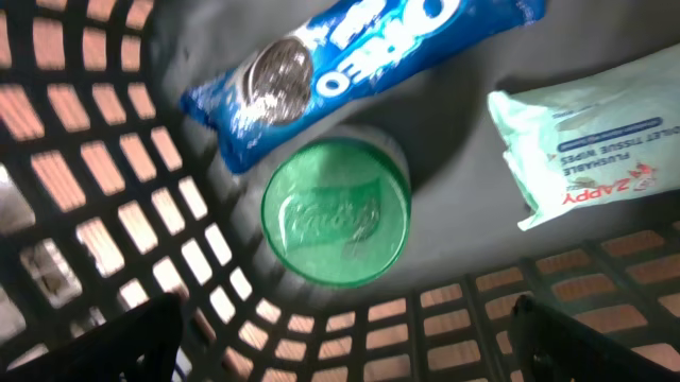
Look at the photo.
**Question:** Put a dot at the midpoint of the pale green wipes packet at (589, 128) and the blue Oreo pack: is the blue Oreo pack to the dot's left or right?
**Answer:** left

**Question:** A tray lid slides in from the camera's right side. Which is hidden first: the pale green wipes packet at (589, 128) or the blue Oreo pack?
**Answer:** the pale green wipes packet

